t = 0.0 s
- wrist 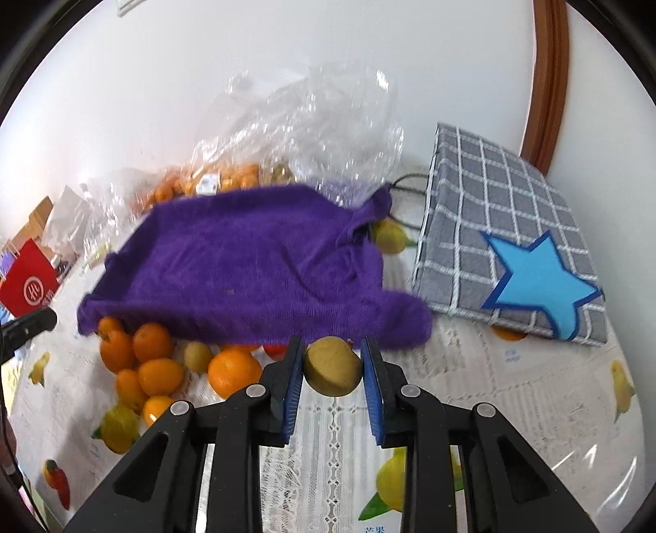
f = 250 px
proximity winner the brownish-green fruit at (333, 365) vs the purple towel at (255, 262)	the brownish-green fruit
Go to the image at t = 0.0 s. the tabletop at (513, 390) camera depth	0.15 m
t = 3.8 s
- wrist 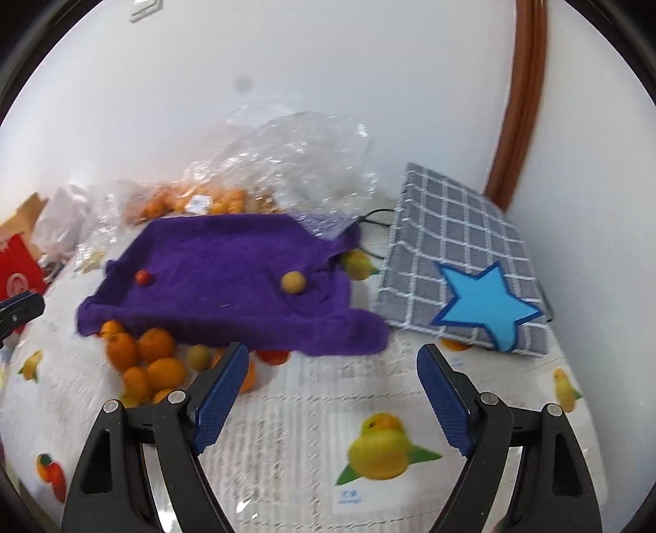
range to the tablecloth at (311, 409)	0.20 m
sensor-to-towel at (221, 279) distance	0.30 m
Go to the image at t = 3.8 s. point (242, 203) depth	0.43 m
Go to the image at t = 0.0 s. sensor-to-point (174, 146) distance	0.42 m
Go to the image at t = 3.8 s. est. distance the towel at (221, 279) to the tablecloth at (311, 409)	0.20 m
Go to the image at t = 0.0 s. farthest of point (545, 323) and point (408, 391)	point (545, 323)
